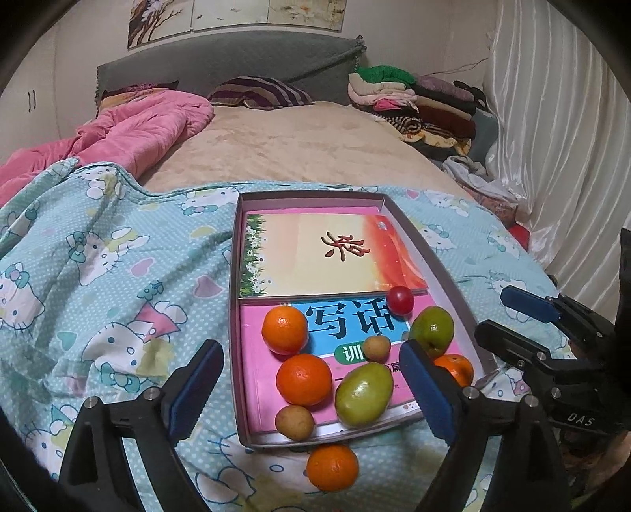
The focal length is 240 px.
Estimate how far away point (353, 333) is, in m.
0.22
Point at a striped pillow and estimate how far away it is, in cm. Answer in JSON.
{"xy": [259, 93], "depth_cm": 102.4}
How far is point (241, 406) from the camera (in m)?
0.15
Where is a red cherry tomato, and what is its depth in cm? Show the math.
Position in the image: (399, 299)
Edges: (400, 286), (400, 316)
Size in the image = 316 - 286 = 30 px
True size ~ 3.0 cm
Depth = focal length * true size / size in the image = 240 * 3.0 / 30 = 24.0 cm
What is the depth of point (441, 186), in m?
0.52
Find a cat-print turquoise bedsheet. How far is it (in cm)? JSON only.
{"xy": [114, 274], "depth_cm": 22.0}
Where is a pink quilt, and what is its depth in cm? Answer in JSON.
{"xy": [134, 134], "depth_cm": 40.4}
